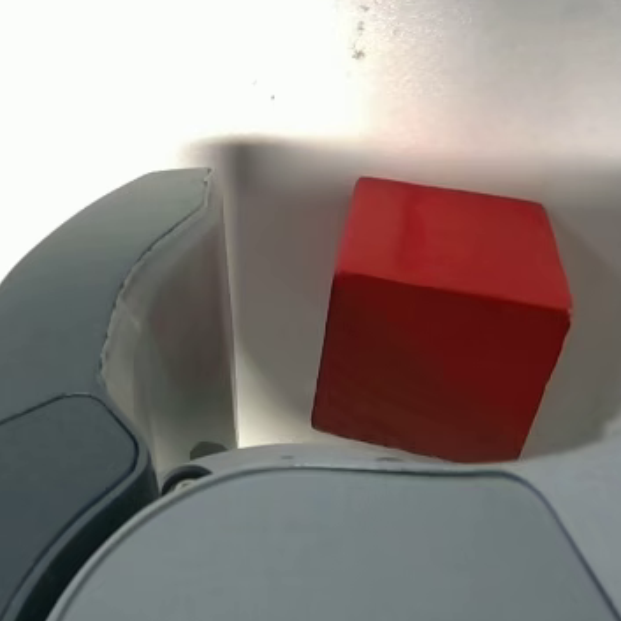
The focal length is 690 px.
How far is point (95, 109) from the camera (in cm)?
16.4
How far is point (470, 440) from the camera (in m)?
0.12
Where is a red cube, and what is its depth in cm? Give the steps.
Pixel: (451, 294)
Edges: (329, 305), (562, 341)
Apparent size = √((562 − 329)² + (341 − 305)²) = 236 px
True size ≈ 3.8 cm
Distance = focal length × true size ÷ apparent size = 690 × 3.8 ÷ 236 = 11.1 cm
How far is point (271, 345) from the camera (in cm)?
18.5
